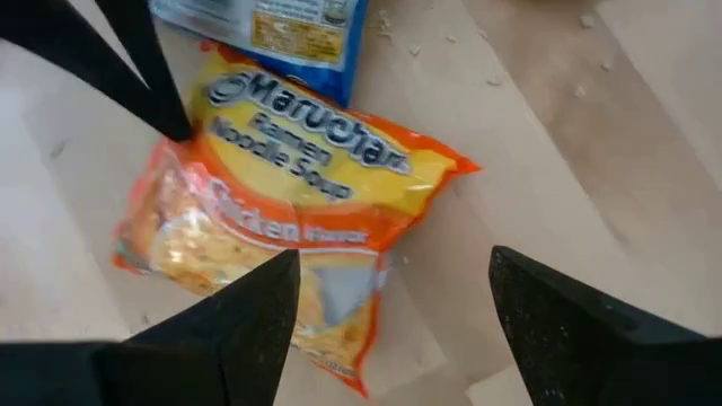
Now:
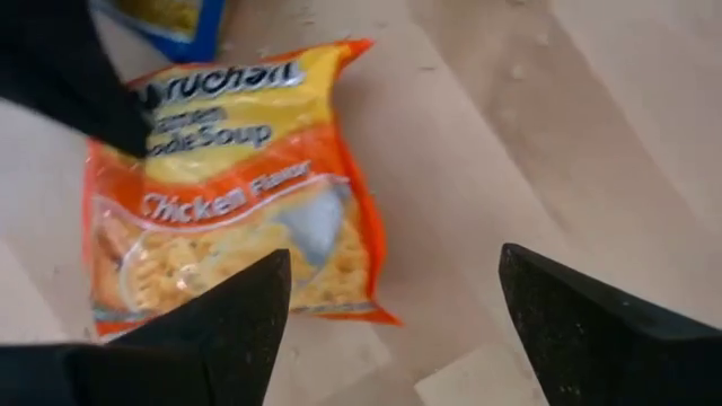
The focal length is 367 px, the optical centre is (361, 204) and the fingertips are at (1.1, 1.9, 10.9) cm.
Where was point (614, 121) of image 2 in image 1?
[675, 141]
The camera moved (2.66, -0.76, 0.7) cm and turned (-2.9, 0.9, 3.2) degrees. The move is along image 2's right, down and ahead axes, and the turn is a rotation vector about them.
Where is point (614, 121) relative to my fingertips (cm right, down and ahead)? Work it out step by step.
Same point in image 1: (675, 141)
Lens distortion: small
Corrected for the turn = (675, 141) rotated by (2.9, -0.9, -3.2) degrees = (664, 105)
Disparity in x = 664 - 614 = 50 px
Pixels from centre = 664 - 361 = 303 px
Depth = (focal length * move right - pixels from centre * move ahead) / disparity = (367 * 2.66 - 303 * 0.7) / 50 = (976.22 - 212.1) / 50 = 764.12 / 50 = 15.3 cm
Right of the camera: about 10.7 cm
Down from the camera: about -3.5 cm
Offset = (right, down, depth) - fingertips = (10.7, -3.5, 15.3) - (1.1, 1.9, 10.9) = (9.6, -5.4, 4.4) cm
Is that point where the fingertips would close? no
